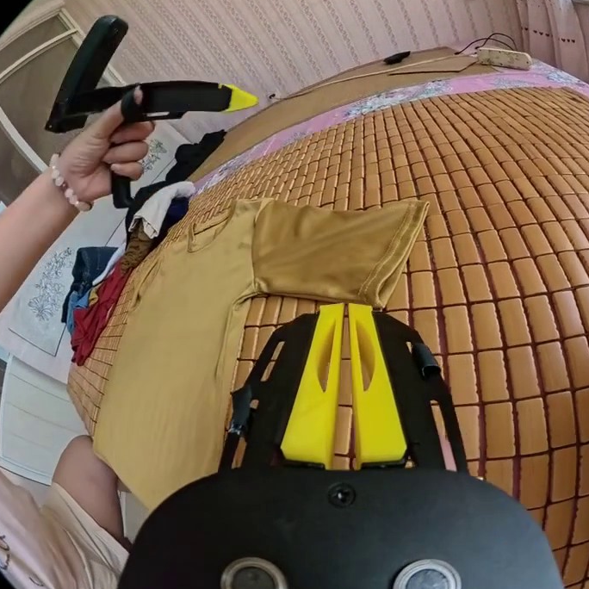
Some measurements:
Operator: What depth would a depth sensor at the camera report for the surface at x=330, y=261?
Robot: 25.4 centimeters.
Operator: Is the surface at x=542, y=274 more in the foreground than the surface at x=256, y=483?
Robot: No.
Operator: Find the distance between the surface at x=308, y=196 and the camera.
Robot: 35.3 centimeters.
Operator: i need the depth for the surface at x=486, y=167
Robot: 19.5 centimeters.
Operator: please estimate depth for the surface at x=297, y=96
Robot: 96.8 centimeters.
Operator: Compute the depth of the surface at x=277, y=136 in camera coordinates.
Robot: 65.4 centimeters.
